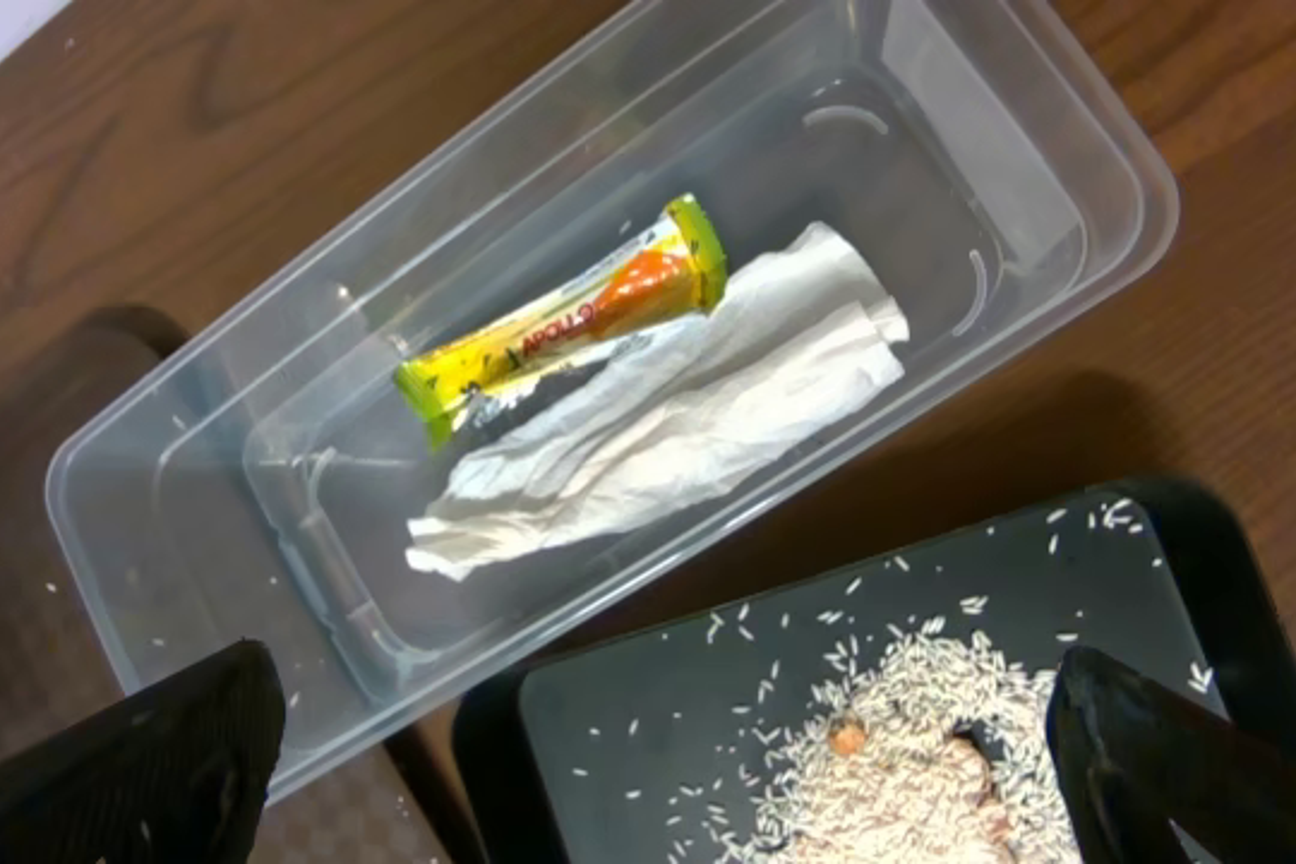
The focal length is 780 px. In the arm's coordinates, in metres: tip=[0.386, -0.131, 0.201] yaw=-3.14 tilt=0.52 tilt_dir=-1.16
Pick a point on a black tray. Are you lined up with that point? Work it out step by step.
Black tray: at (1155, 589)
Spot straight below the gripper: (778, 542)
Offset right in the picture ≈ 0.130 m
Offset up in the picture ≈ -0.012 m
Picture right, in the arm's axes = (cos(yaw), sin(yaw)) = (cos(-3.14), sin(-3.14)) = (-1.000, -0.002)
Picture up, in the arm's axes = (-sin(yaw), cos(yaw)) = (0.002, -1.000)
Move = offset right * picture right + offset up * picture up = 0.130 * (-1.000, -0.002) + (-0.012) * (0.002, -1.000) = (-0.130, 0.012) m
New position = tip + move = (0.386, -0.131) + (-0.130, 0.012) = (0.256, -0.119) m
Distance to move = sqrt((-0.130)^2 + 0.012^2) = 0.131 m
Lined up (within 0.02 m)? 0.131 >= 0.02, so no
